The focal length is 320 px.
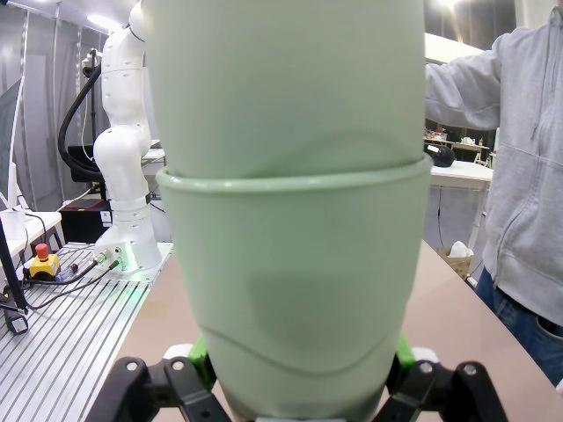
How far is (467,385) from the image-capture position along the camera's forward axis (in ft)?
0.233

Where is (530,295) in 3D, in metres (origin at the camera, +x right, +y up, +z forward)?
(0.458, -0.137, 0.439)

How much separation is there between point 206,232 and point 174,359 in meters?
0.054

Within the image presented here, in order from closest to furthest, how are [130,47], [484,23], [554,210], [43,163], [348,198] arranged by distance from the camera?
[348,198] → [554,210] → [130,47] → [43,163] → [484,23]

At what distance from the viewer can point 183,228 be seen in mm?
71

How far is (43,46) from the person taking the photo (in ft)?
8.952

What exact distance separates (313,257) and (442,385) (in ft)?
0.209

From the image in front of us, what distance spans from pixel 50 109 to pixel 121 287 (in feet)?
13.161

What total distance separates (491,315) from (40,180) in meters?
4.534

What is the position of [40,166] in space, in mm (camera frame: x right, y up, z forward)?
(-3123, 710, 3203)

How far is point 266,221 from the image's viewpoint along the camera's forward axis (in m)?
0.061

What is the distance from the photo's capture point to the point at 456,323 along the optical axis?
1.450 ft

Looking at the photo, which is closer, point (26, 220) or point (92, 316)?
point (92, 316)

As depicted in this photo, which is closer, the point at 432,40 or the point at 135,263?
the point at 135,263

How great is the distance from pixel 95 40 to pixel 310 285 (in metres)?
5.760

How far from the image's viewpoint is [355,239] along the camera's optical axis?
64mm

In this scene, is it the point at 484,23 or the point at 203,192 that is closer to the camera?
the point at 203,192

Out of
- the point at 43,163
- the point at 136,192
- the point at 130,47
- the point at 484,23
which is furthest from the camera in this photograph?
the point at 484,23

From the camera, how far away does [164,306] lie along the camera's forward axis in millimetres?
478

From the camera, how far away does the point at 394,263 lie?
71 mm

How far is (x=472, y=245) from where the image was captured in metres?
2.264

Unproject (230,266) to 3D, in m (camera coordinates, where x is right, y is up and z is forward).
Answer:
(-0.011, -0.010, 0.068)

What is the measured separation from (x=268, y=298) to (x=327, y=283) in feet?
0.044
